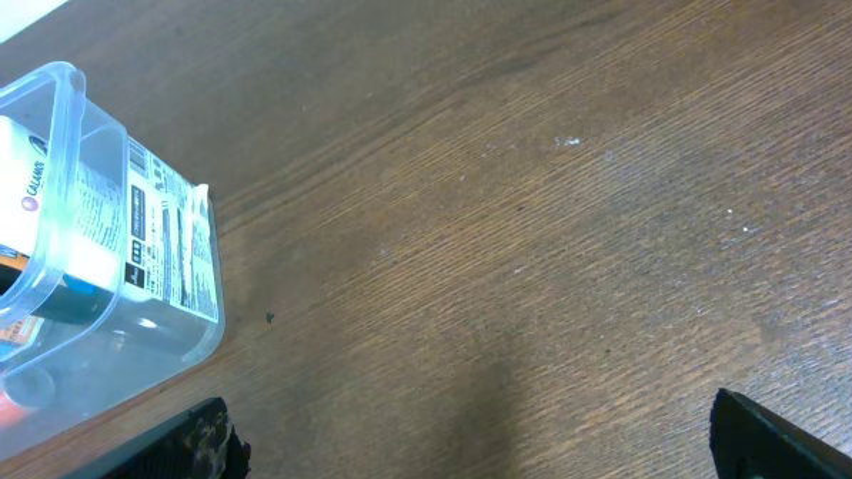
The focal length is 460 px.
**Question:** Give the straight-line distance between the container @ x=112, y=311 and the tool tip. Use meters.
**Answer:** About 0.164 metres from the container @ x=112, y=311.

